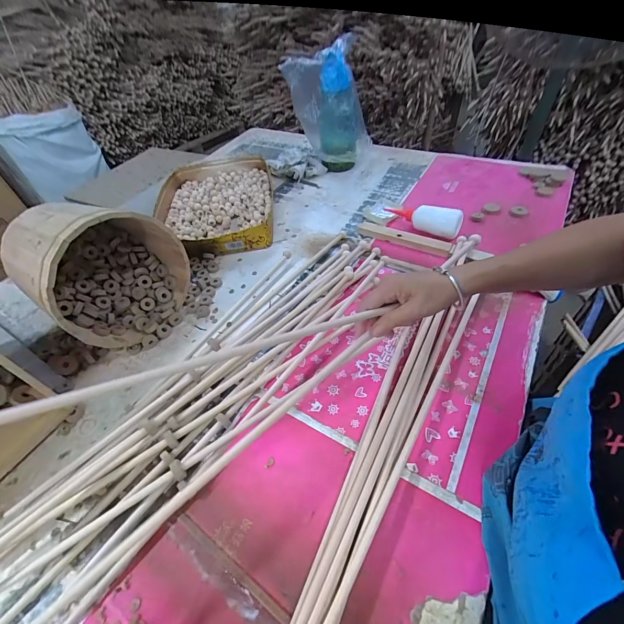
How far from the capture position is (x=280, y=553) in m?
0.368

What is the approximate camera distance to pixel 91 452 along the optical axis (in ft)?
1.412

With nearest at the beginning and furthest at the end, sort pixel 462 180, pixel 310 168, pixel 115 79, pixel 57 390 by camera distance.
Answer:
pixel 57 390, pixel 462 180, pixel 310 168, pixel 115 79

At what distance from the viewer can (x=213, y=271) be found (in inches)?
27.90

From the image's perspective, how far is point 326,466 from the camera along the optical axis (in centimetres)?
42.2

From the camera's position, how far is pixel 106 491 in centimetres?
42.7

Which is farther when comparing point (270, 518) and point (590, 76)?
point (590, 76)

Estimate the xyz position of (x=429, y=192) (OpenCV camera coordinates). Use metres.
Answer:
(0.300, -0.307, 0.819)

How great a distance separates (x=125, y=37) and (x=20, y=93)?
2.387 feet

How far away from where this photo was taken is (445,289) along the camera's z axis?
381mm

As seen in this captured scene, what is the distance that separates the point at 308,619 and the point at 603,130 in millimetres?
1651

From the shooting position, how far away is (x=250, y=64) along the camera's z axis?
1755 mm

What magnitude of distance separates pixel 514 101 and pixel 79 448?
5.591 ft

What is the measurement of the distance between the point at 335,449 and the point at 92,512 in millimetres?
325

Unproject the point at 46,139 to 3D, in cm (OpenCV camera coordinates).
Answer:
(-143.2, -93.2, 172.3)

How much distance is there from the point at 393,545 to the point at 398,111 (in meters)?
1.423

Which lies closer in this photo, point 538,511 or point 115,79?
point 538,511

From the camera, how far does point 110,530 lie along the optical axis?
39.7 centimetres

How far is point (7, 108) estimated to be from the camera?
1593 millimetres

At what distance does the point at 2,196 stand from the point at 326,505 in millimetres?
2183

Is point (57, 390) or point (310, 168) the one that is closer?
point (57, 390)

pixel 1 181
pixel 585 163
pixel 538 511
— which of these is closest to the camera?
pixel 538 511

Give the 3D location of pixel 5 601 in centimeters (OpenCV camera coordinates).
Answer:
(-34.5, 32.7, 36.0)
